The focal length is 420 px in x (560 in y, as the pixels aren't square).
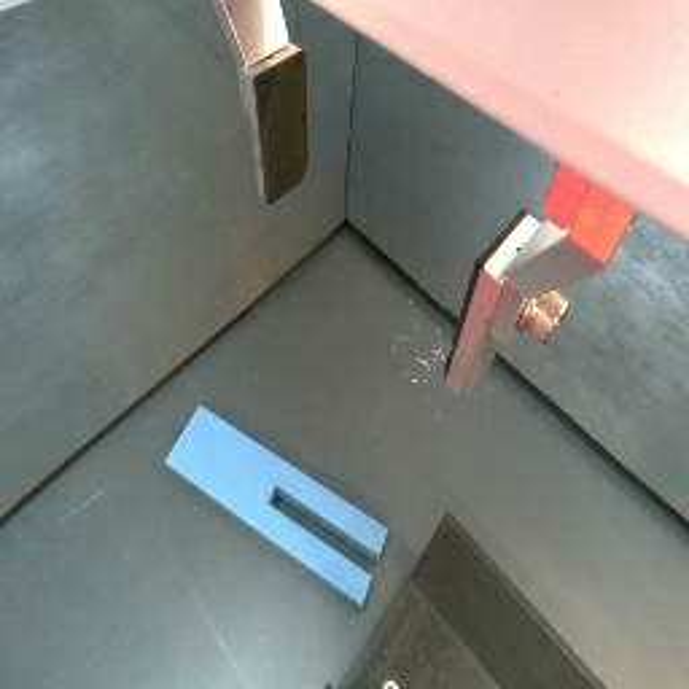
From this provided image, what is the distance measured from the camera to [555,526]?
283 mm

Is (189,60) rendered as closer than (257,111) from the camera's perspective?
No

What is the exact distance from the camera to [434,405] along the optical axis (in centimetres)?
32.5

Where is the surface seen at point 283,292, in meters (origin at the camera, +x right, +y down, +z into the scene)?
(-0.047, -0.037, 0.377)

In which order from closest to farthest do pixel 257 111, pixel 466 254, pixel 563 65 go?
pixel 563 65, pixel 257 111, pixel 466 254

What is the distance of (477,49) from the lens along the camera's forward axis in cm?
6.8

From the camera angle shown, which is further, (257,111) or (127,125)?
(127,125)

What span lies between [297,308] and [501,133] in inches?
7.84

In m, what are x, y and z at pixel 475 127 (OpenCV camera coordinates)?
(0.115, -0.136, 0.346)

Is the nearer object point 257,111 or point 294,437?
point 257,111

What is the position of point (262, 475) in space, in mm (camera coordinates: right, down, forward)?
(-50, 64, 283)

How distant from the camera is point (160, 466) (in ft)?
0.988

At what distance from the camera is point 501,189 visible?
33.5 cm

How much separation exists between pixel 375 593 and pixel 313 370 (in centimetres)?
13.4

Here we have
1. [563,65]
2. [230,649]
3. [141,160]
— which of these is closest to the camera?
[563,65]

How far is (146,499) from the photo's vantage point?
0.290m

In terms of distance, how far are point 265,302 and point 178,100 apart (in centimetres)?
13.6

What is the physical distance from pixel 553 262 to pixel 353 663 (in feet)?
0.710

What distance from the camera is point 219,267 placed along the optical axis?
1.133ft

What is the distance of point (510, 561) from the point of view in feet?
0.893

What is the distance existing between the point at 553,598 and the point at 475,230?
0.687 ft

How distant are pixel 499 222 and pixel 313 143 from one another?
0.172m

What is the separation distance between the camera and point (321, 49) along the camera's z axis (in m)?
0.385
